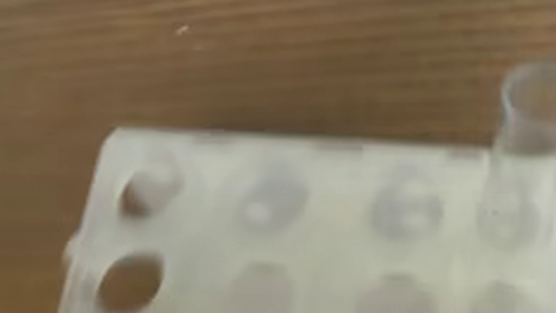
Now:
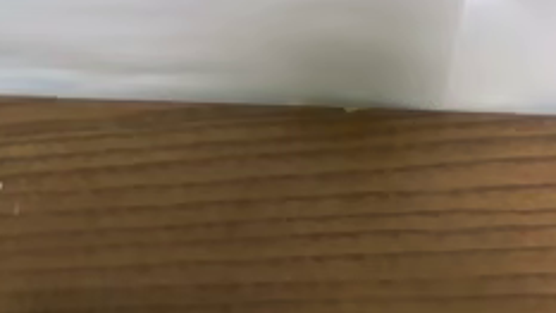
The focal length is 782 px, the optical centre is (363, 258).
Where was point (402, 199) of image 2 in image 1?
[511, 34]
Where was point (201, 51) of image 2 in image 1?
out of view
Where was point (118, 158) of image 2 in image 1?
[276, 6]
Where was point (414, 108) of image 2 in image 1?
out of view
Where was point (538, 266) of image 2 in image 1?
out of view
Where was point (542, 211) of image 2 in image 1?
out of view
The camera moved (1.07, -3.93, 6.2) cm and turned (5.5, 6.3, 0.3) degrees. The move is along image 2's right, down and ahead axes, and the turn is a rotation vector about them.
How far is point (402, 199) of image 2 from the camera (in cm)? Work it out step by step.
Match in image 1: (511, 34)
Lens distortion: small
With the camera's turn undone = (511, 34) rotated by (-5.5, -6.3, -0.3) degrees = (420, 115)
Shift in y = 115 − 199 = -84 px
Pixels from centre = 115 − 258 = -143 px
Depth = (focal length × move down − pixels from centre × move ahead) ÷ shift = (782 × (-3.93) − (-143) × 6.2) ÷ (-84) = (-3073.26 − (-886.6)) ÷ (-84) = -2186.66 ÷ (-84) = 26.0 cm
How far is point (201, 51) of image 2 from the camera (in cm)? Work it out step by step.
Match in image 1: out of view, so can't triangulate
Estimated depth ≈ 25.7 cm
